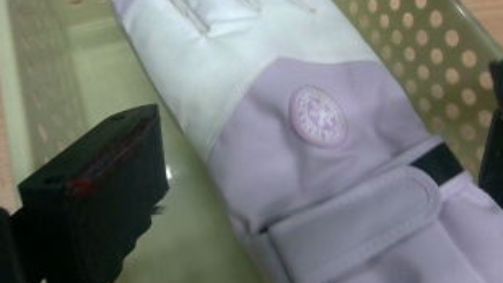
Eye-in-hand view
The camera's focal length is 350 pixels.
Input: Sweeping upward from the bottom border of the picture, would the round embossed emblem be reached before the glove?
Output: no
Input: Which half of the frame is the worse place to drop a tool that must not touch the glove, right or left?
Output: right
Input: A card covers exactly one half of the image, right or left. Which half must it be if the glove is showing?
Output: left
